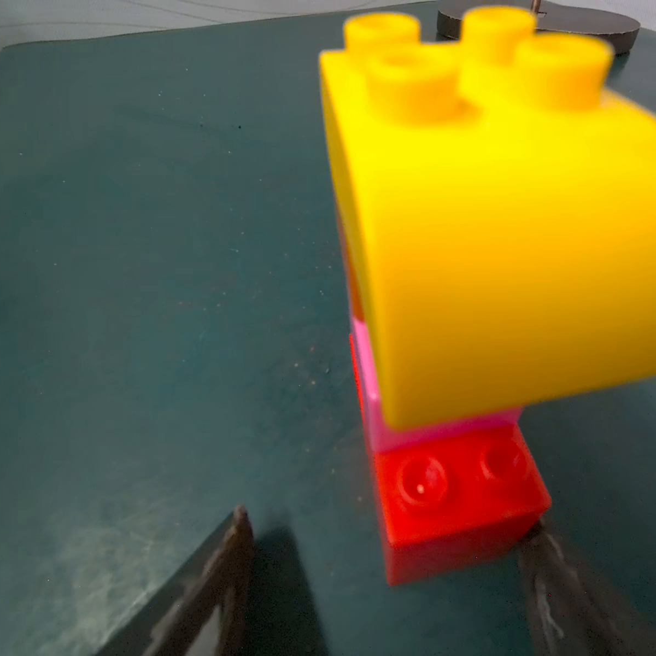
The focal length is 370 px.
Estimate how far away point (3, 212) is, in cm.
19.4
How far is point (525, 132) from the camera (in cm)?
4.6
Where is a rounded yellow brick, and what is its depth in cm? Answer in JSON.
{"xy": [562, 64], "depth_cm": 4.5}
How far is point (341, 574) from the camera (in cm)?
9.3
